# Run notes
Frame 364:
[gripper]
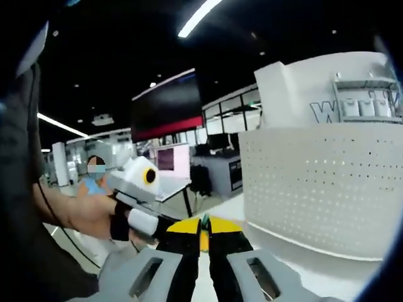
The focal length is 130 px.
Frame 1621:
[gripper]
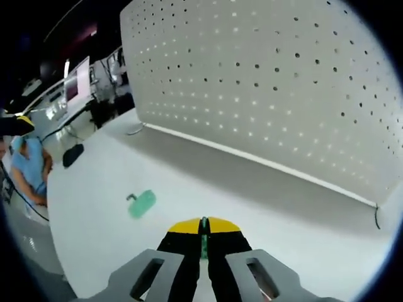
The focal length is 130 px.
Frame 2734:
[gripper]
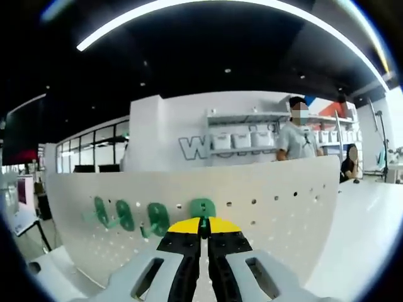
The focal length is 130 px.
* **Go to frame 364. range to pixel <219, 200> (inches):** 94.9
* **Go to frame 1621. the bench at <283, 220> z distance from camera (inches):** 5.3
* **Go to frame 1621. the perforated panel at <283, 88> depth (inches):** 5.0
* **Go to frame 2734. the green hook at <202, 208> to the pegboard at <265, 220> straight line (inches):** 2.8
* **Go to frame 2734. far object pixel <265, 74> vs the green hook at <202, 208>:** pixel <265, 74>
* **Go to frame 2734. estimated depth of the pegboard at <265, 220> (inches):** 4.8
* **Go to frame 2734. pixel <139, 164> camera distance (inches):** 96.4
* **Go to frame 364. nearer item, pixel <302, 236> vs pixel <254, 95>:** pixel <302, 236>
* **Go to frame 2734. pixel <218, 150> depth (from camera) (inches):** 77.4
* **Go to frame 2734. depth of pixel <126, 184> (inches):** 5.4
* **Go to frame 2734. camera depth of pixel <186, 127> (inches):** 105.2
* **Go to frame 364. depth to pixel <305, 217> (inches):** 10.5
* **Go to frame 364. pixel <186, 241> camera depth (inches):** 2.7
